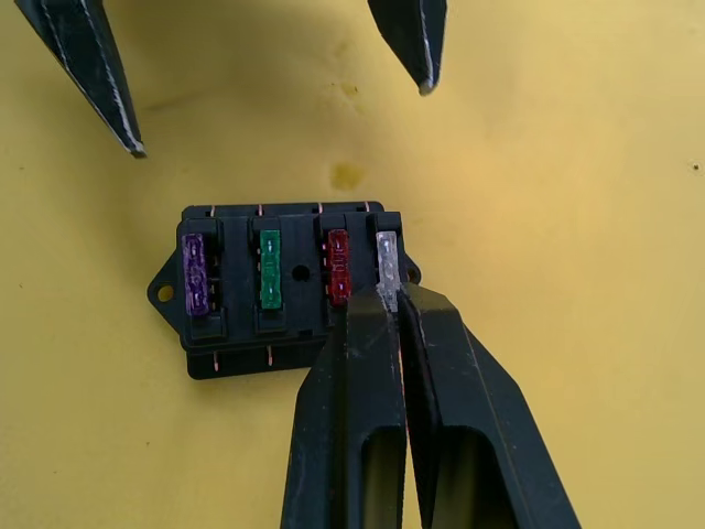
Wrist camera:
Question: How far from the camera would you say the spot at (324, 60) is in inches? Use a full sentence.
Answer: From where the picture was taken, the spot at (324, 60) is about 6.5 inches away.

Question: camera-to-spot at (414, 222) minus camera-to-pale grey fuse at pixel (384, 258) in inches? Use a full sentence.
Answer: The depth gap between the pale grey fuse at pixel (384, 258) and the farther spot at (414, 222) is 1.2 inches.

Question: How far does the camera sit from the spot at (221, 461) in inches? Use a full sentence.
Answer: The camera is separated from the spot at (221, 461) by 4.9 inches.

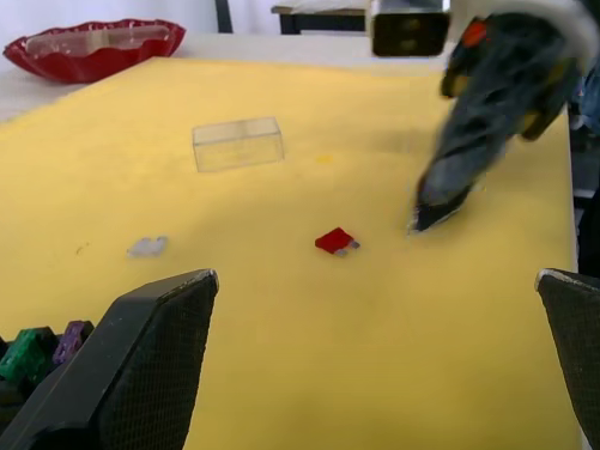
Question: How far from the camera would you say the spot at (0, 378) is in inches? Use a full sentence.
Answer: From where the picture was taken, the spot at (0, 378) is about 6.3 inches away.

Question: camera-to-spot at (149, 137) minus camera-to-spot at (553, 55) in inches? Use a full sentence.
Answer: The depth gap between the spot at (553, 55) and the farther spot at (149, 137) is 7.6 inches.

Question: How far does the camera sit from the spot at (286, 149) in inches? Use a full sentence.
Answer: The camera is separated from the spot at (286, 149) by 14.8 inches.

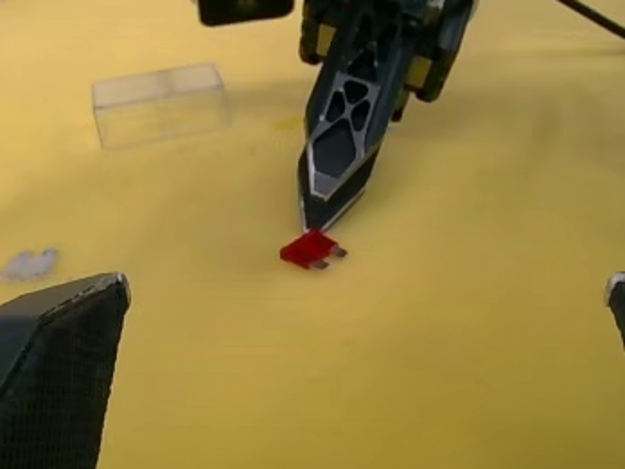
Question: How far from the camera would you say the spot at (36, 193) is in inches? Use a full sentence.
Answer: From where the picture was taken, the spot at (36, 193) is about 12.3 inches away.

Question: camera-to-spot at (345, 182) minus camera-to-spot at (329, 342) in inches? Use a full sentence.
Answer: The depth gap between the spot at (329, 342) and the farther spot at (345, 182) is 2.1 inches.

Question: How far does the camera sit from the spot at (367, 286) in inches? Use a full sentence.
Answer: The camera is separated from the spot at (367, 286) by 9.3 inches.

